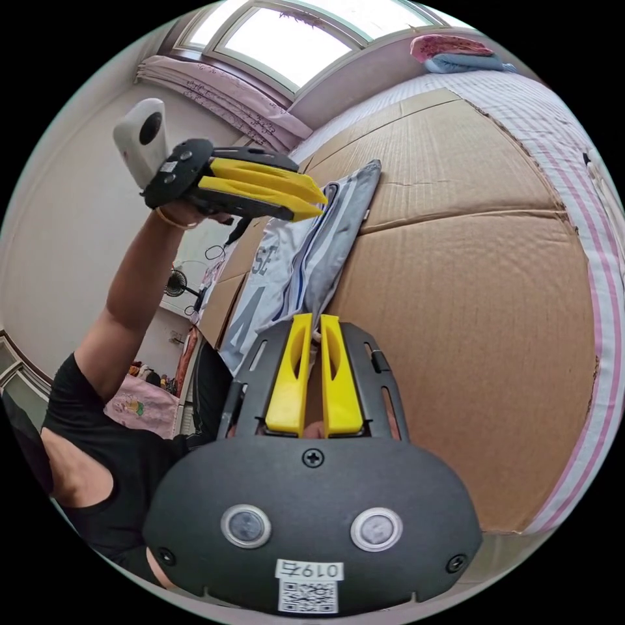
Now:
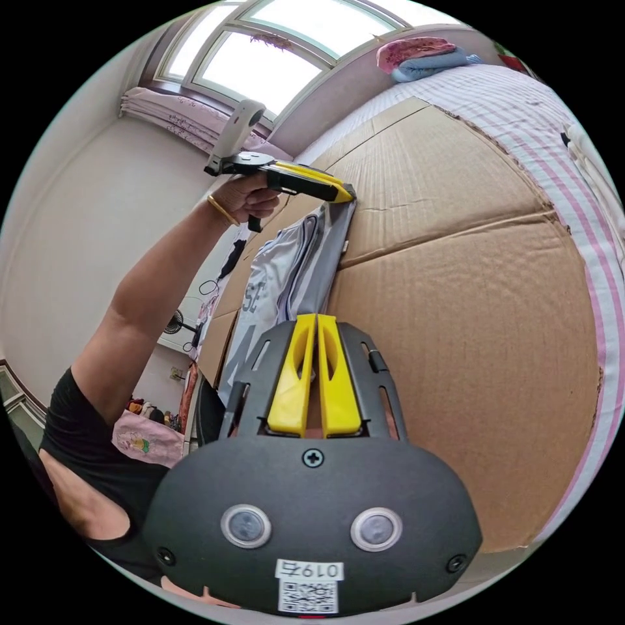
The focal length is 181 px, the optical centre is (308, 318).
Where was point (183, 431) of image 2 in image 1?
[178, 394]
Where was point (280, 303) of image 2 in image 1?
[295, 263]
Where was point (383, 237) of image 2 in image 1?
[405, 209]
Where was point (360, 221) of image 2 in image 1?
[383, 193]
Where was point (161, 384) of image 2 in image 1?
[160, 347]
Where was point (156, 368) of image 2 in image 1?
[156, 331]
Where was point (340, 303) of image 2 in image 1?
[359, 265]
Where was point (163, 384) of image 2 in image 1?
[162, 347]
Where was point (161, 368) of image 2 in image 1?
[161, 331]
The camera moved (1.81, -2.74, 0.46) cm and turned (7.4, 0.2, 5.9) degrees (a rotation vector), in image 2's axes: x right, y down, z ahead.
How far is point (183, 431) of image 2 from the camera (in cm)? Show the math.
Same point in image 1: (178, 394)
Lens distortion: too large to triangulate
Depth by eye ≈ 115.1 cm
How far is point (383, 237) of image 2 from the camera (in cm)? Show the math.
Same point in image 1: (405, 209)
Lens distortion: too large to triangulate
Depth by eye ≈ 22.3 cm
